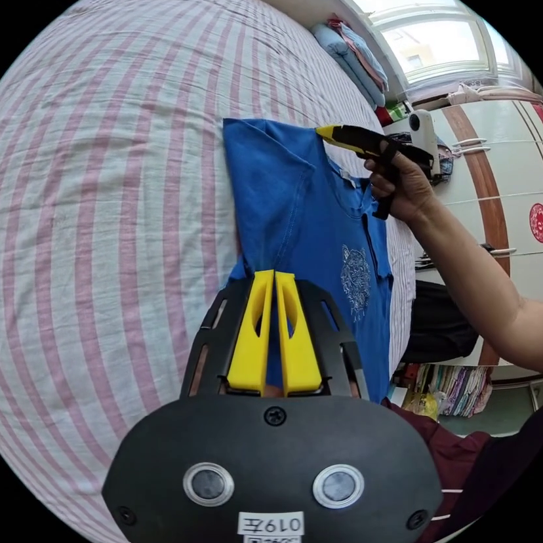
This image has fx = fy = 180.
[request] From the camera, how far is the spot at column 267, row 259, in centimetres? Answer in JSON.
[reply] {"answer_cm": 36.7}
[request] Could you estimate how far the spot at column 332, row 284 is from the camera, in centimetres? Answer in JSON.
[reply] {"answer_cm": 53.8}
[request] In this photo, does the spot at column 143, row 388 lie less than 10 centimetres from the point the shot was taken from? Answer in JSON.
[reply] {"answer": false}
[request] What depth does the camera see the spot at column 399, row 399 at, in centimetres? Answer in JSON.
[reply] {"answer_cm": 256.8}
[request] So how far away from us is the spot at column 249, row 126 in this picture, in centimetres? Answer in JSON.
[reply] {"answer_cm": 35.5}
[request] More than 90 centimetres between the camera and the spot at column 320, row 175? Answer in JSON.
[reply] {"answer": false}
